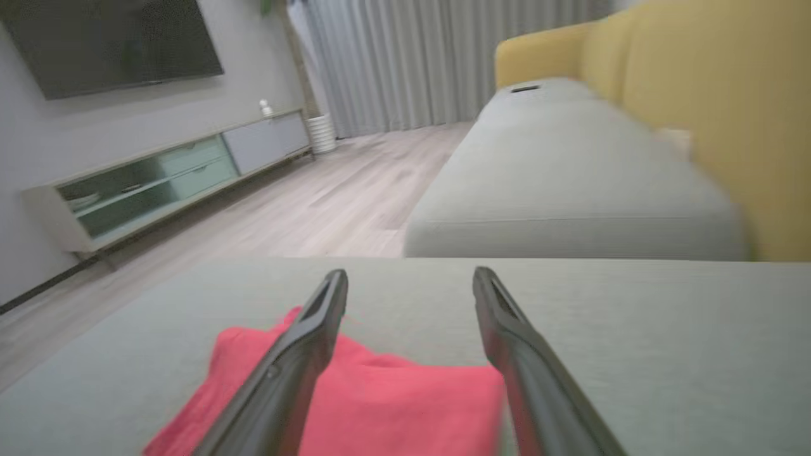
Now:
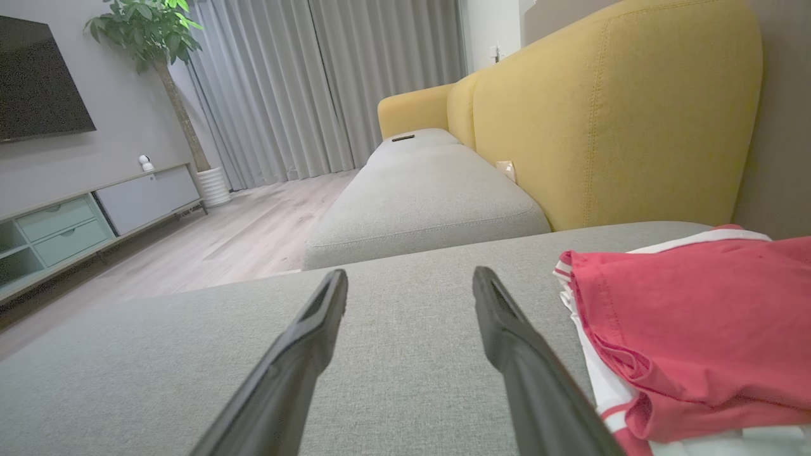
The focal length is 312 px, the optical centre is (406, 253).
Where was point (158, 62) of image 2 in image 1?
[279, 4]
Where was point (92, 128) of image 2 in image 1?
[221, 71]
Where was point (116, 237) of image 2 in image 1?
[238, 176]
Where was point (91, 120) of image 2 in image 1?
[220, 64]
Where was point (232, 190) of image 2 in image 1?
[337, 138]
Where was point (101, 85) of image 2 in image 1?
[230, 28]
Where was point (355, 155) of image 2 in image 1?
[461, 106]
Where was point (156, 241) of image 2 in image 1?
[271, 183]
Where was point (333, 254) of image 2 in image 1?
[444, 234]
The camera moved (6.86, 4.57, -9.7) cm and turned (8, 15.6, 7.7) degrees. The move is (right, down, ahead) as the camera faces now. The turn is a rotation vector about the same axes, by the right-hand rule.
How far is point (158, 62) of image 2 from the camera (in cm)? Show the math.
In image 1: (279, 4)
Lens distortion: too large to triangulate
Depth by eye ≈ 273.7 cm
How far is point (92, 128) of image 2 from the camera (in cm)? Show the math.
In image 1: (221, 71)
Lens distortion: too large to triangulate
Depth by eye ≈ 214.5 cm
